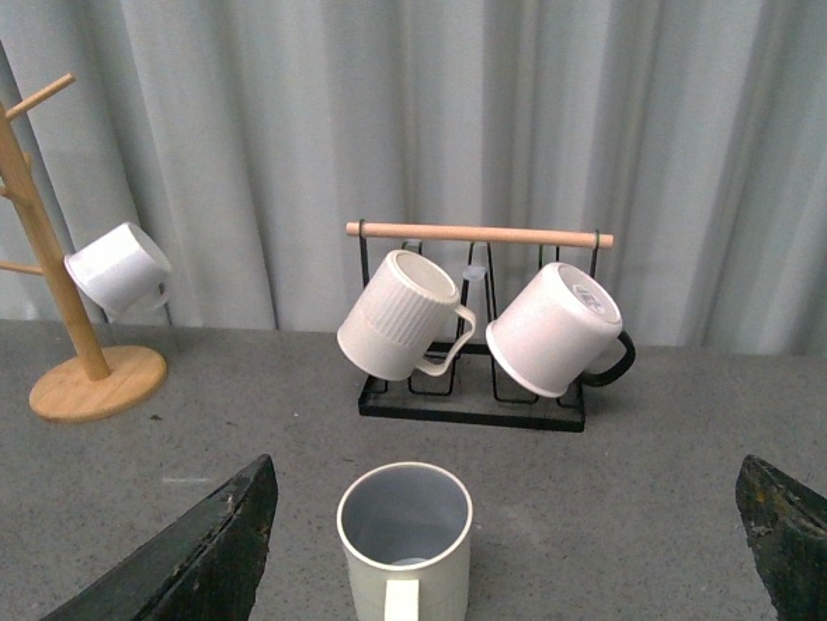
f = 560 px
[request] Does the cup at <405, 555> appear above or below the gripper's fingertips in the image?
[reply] below
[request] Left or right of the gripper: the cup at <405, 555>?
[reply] left
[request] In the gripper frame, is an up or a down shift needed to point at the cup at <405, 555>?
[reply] down
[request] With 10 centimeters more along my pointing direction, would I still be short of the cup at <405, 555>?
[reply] yes
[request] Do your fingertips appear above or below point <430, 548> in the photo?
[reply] above
